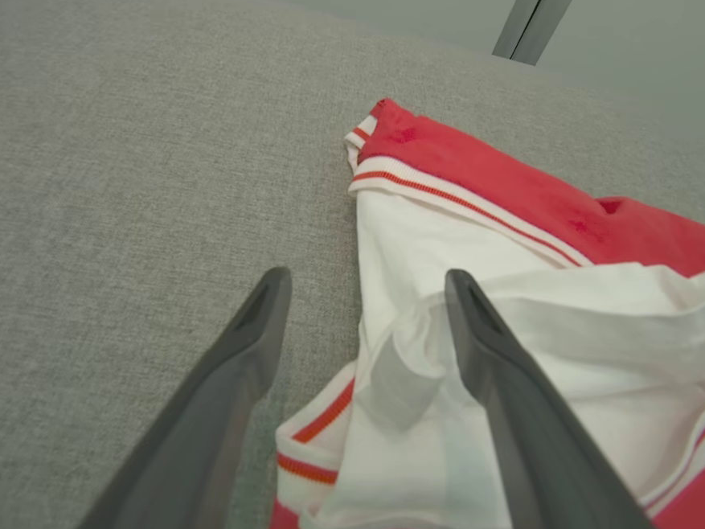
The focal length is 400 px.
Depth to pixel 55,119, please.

The depth is 17.7 cm.

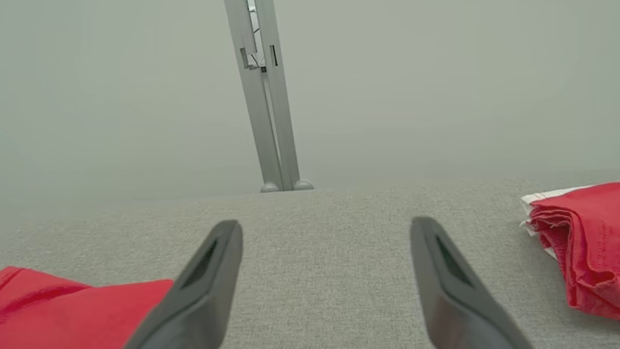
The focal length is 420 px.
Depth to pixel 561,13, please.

The depth is 66.3 cm.

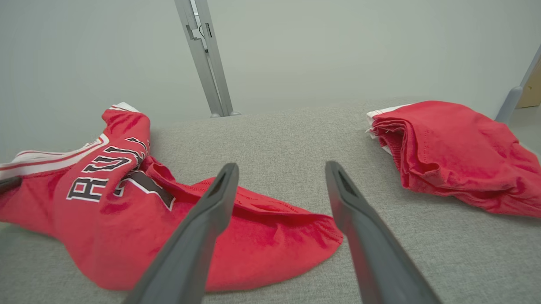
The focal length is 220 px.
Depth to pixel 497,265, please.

The depth is 15.9 cm.

